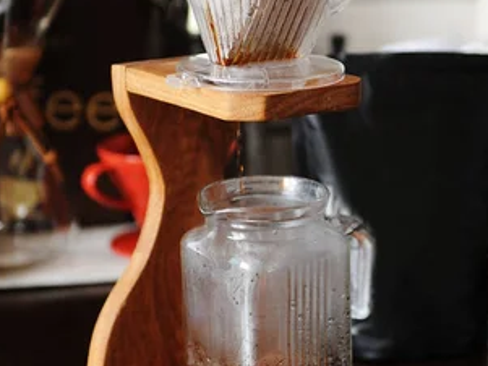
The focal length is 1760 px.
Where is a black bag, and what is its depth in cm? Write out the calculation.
Position in the image: (419, 193)
Edge pixels: (412, 54), (425, 355)
Size in pixels = √((425 - 412)² + (355 - 54)²) = 301 px
True size ≈ 19.7 cm
Depth = focal length × true size / size in pixels = 1760 × 19.7 / 301 = 115.2 cm
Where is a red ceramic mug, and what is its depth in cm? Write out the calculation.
Position in the image: (124, 182)
Edge pixels: (112, 136), (130, 253)
Size in pixels = √((130 - 112)² + (253 - 136)²) = 118 px
True size ≈ 9.0 cm
Depth = focal length × true size / size in pixels = 1760 × 9.0 / 118 = 134.2 cm
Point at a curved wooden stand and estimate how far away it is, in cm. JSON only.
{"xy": [154, 306], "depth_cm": 108.3}
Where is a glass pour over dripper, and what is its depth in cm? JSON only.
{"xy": [265, 0], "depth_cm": 95.4}
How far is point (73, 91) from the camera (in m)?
1.427
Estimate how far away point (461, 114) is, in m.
1.149
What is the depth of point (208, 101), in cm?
97.2
